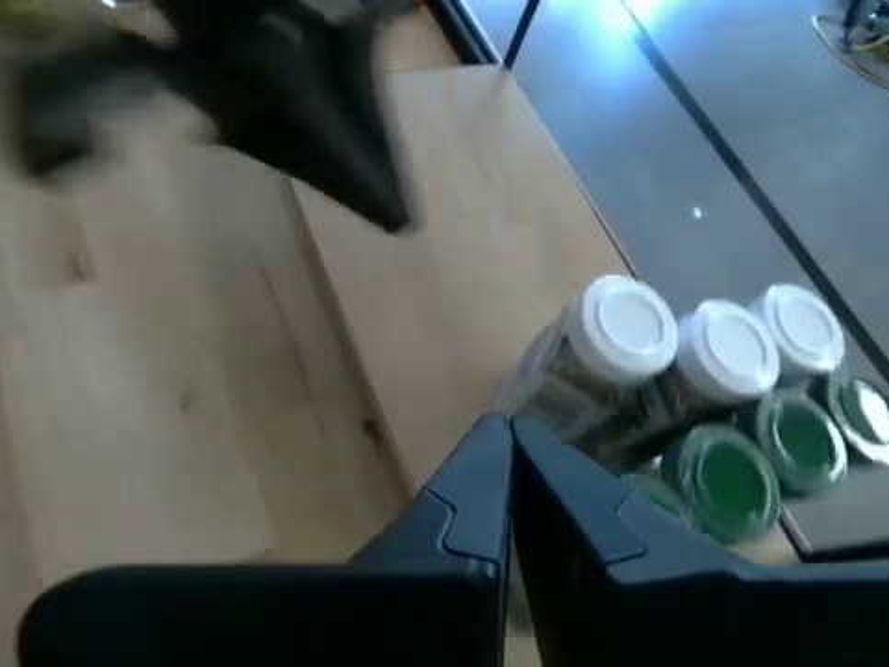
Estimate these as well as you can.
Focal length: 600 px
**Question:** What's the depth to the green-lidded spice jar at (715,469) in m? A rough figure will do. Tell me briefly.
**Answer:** 0.23 metres from the camera.

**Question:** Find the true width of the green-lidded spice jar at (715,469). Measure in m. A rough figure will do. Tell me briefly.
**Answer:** The green-lidded spice jar at (715,469): about 0.04 metres.

